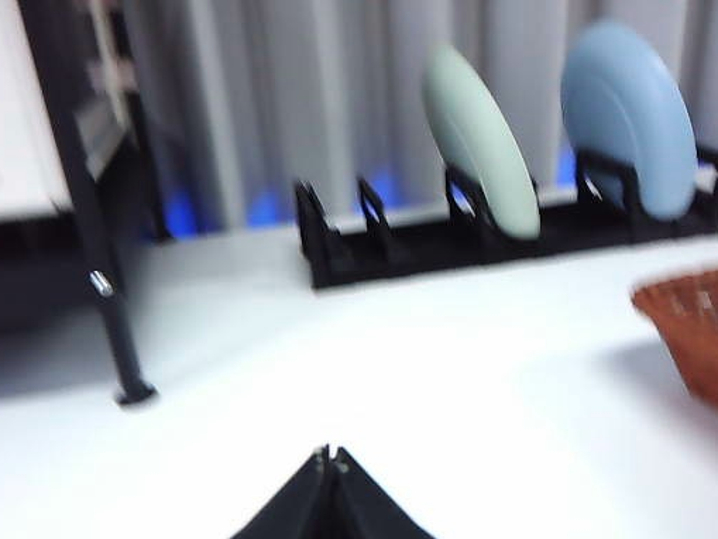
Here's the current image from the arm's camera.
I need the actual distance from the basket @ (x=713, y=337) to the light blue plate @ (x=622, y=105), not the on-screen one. 11.8 inches
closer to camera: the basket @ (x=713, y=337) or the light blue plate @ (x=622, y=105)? the basket
